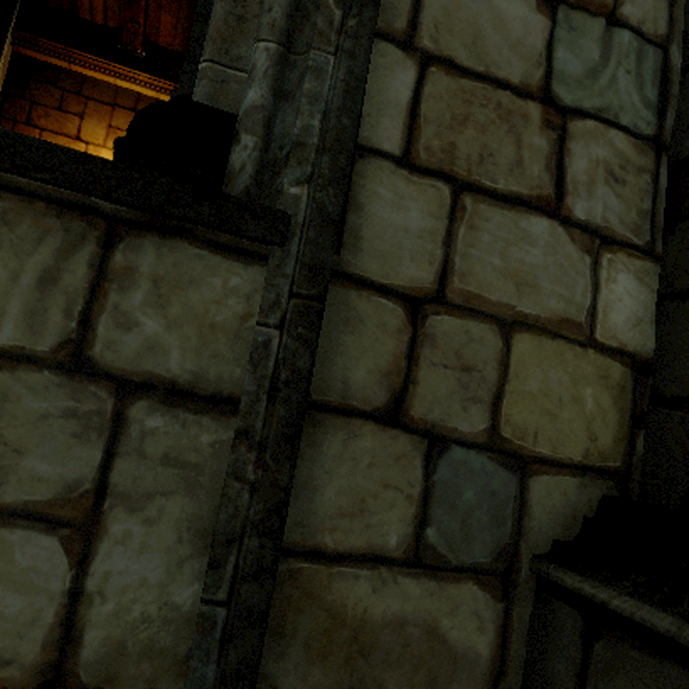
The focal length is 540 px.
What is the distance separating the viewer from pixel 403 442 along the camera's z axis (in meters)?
1.47

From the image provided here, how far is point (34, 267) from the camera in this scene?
1109 mm

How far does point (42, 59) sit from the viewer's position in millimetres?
7275

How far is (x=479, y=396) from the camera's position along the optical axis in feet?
5.13

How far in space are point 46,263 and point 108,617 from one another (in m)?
0.79

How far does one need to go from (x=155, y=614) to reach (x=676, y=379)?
5.17 ft

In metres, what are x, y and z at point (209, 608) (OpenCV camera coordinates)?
(-0.31, 0.60, 1.23)

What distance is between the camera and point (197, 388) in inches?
49.1

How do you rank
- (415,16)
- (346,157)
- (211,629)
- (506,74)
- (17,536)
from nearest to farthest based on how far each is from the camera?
(17,536) → (211,629) → (346,157) → (415,16) → (506,74)

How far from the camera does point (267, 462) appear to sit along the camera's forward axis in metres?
1.26

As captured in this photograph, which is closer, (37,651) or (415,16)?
(37,651)

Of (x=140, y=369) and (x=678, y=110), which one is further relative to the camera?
(x=678, y=110)

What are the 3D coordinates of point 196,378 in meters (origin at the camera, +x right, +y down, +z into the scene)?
(-0.36, 0.08, 1.25)

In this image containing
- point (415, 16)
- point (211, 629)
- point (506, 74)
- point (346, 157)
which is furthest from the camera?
point (506, 74)

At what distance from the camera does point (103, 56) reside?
24.1ft

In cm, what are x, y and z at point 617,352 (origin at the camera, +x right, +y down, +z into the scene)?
(82, 2, 176)

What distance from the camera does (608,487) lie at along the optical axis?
1.73 meters

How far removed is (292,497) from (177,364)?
0.43m

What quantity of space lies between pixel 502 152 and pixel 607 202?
399mm

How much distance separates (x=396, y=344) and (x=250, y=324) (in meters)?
0.40

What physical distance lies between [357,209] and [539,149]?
0.65 meters

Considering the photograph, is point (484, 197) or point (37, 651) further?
point (484, 197)

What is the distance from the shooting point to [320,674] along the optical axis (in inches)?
52.7
